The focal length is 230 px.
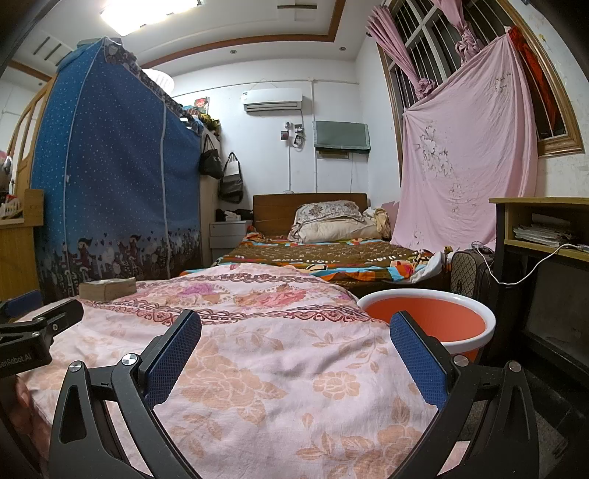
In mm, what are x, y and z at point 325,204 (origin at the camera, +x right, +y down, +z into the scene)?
(364, -441, 2395)

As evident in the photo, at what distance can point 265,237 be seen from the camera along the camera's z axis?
257.3 cm

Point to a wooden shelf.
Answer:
(541,228)

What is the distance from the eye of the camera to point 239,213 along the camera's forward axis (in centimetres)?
262.3

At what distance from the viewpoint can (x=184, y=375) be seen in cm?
13.8

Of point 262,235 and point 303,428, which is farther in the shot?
point 262,235

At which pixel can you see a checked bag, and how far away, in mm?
(468, 272), 679 mm

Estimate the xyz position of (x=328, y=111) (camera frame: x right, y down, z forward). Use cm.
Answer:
(49.7, -181.6, 264.8)

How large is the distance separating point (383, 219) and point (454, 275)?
1528 mm

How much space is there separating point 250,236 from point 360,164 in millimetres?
1695

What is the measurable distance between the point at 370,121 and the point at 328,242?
1.709 m

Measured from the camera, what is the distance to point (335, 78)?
2.579 metres

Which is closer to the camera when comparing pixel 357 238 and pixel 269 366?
pixel 269 366

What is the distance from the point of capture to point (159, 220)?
1.244 m

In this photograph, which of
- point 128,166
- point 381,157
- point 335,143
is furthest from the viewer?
point 335,143

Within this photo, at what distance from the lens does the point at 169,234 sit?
1.366 m

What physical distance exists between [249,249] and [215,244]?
768 mm

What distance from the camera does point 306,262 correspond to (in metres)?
1.224

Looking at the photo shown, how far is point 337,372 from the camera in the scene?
0.161 metres
